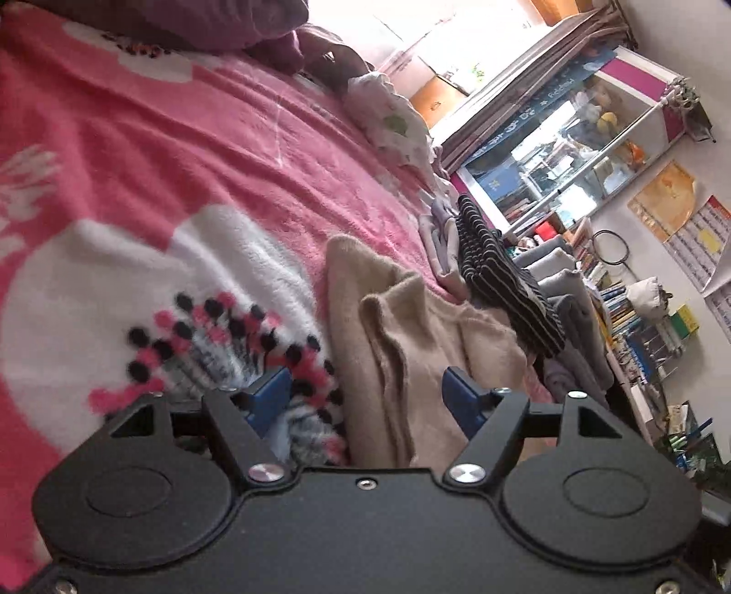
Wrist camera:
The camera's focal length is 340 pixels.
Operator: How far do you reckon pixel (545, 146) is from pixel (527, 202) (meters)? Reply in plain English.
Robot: I'd say 0.41 m.
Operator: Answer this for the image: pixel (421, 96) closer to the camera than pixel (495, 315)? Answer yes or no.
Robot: no
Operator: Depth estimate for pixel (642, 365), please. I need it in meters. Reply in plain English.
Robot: Its depth is about 1.09 m.
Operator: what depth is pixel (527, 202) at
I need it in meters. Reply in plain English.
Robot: It's roughly 1.75 m from the lens.
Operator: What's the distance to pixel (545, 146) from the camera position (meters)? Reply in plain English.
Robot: It's 1.73 m away.
